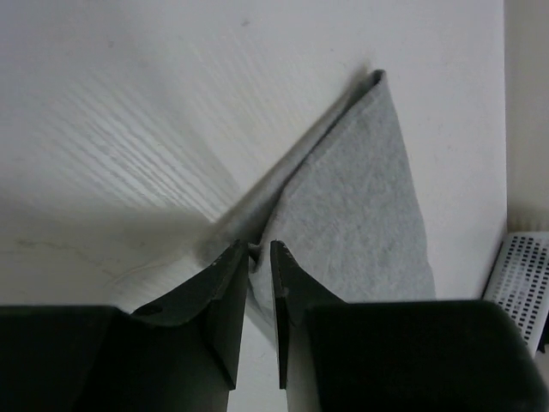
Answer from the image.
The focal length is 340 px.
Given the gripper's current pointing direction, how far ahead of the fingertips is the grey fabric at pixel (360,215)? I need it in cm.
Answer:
~7.2 cm
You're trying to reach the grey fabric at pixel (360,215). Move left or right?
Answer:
right
